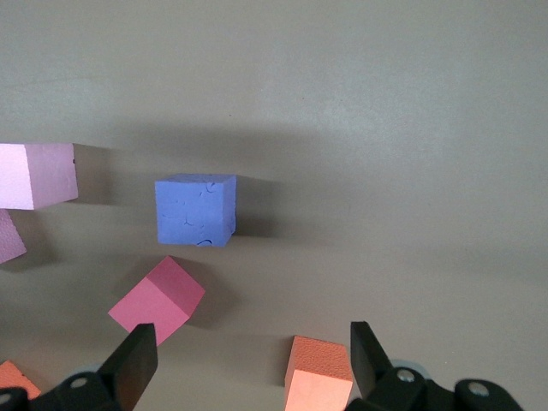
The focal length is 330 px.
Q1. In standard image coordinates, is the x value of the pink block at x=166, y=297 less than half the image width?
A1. Yes.

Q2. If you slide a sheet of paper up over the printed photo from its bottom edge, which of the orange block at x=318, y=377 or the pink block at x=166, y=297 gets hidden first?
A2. The orange block.

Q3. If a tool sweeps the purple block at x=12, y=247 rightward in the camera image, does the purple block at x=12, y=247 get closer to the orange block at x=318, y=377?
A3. Yes.

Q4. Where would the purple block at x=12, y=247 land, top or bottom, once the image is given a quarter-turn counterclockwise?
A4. Bottom.

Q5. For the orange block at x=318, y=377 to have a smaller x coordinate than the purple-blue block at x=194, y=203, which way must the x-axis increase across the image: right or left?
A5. Left.

